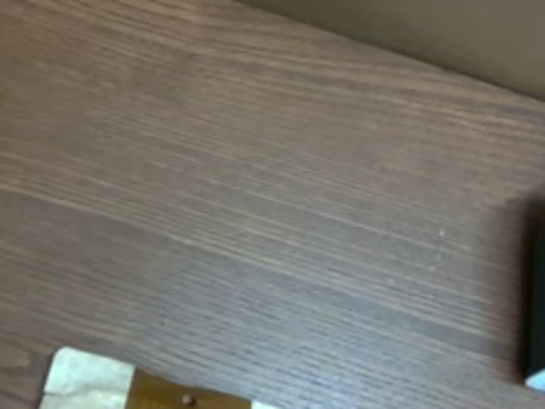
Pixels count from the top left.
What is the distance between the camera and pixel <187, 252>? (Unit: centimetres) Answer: 42.2 centimetres
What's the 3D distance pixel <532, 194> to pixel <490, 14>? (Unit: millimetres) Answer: 114 millimetres
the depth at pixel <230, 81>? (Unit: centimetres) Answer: 46.1 centimetres
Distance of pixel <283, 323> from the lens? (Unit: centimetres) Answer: 42.1 centimetres
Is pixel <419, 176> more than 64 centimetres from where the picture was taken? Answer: no
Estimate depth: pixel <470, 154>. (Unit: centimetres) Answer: 47.8 centimetres
